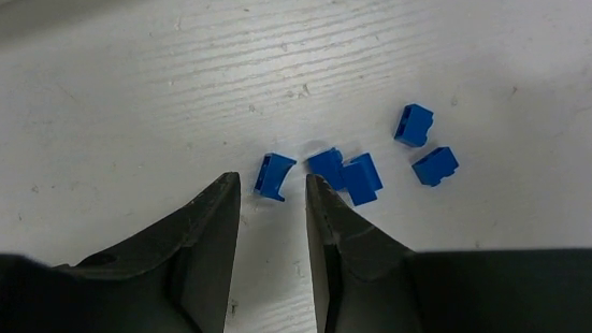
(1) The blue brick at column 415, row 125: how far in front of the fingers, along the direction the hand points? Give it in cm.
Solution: about 3.1 cm
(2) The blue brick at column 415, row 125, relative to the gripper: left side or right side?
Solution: right
